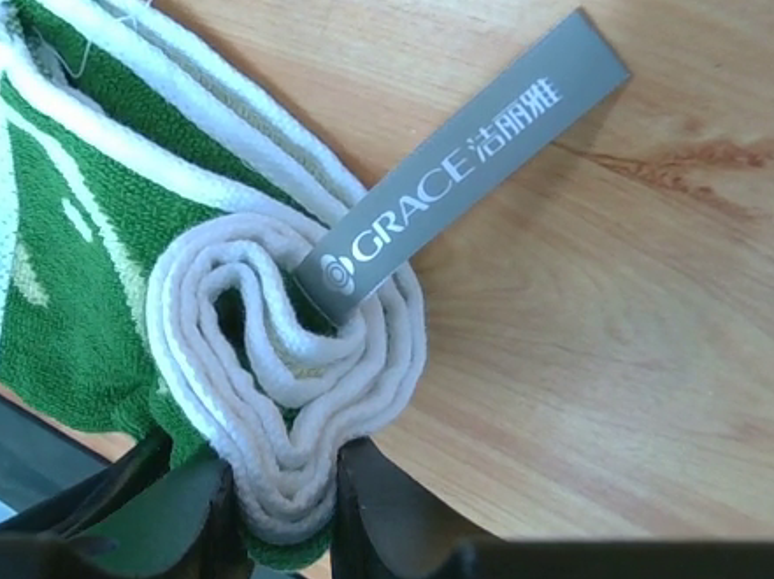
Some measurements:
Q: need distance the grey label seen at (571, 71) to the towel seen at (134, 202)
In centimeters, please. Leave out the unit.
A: 8
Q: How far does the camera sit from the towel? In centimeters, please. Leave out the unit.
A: 14
